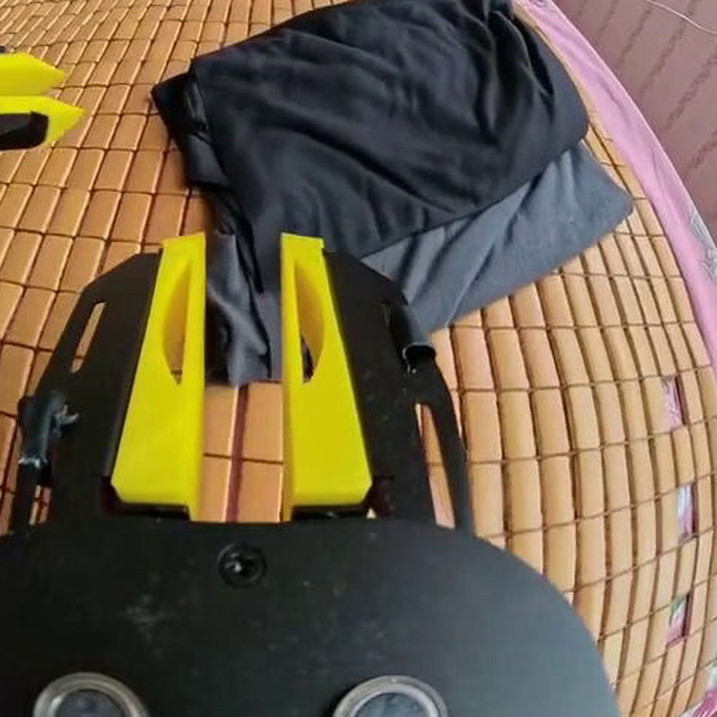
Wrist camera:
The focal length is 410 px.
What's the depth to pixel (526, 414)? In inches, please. 12.4 in.
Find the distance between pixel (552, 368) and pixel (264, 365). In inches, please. 9.0 in.
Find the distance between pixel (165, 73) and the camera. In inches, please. 13.9 in.
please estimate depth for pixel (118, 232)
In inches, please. 11.1 in.
